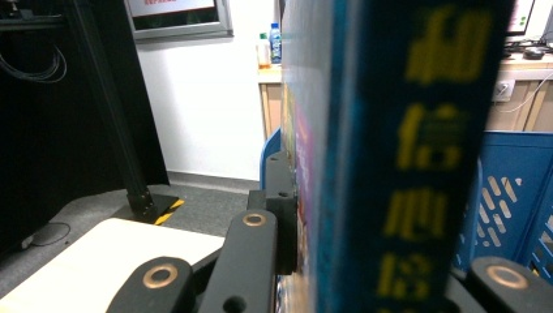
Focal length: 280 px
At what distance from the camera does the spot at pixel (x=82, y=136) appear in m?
1.48
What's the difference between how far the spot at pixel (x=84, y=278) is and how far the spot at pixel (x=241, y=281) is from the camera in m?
0.42
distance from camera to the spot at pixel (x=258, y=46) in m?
1.39
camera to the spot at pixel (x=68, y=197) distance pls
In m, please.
1.55
